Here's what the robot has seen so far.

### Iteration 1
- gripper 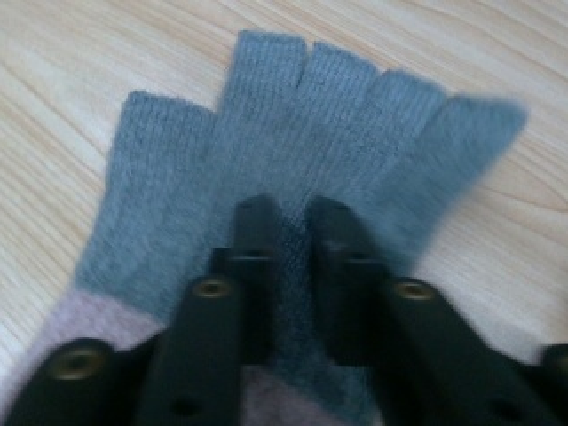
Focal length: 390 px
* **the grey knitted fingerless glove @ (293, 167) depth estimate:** 10.8cm
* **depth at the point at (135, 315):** 8.8cm

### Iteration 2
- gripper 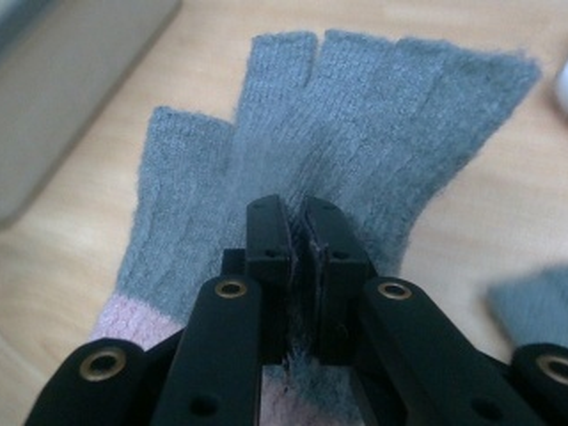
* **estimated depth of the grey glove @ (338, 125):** 13.0cm
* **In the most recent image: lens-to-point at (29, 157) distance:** 21.4cm
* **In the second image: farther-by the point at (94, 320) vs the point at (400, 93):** 5.4cm
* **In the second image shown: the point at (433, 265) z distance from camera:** 18.5cm
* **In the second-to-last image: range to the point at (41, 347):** 9.6cm
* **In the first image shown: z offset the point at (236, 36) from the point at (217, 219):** 4.4cm
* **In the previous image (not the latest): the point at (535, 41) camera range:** 15.8cm
